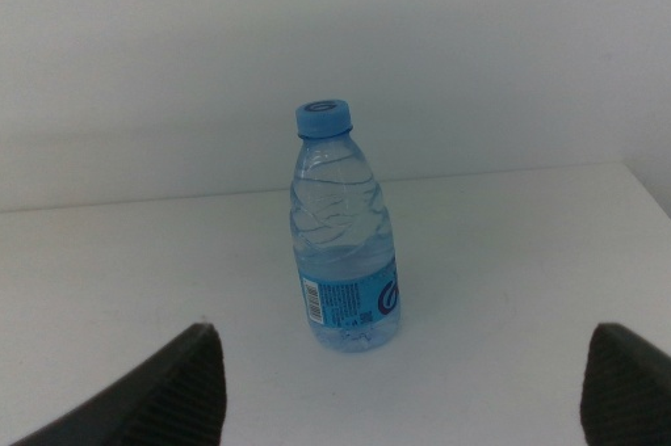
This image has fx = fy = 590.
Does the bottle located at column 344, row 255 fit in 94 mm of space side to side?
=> Yes
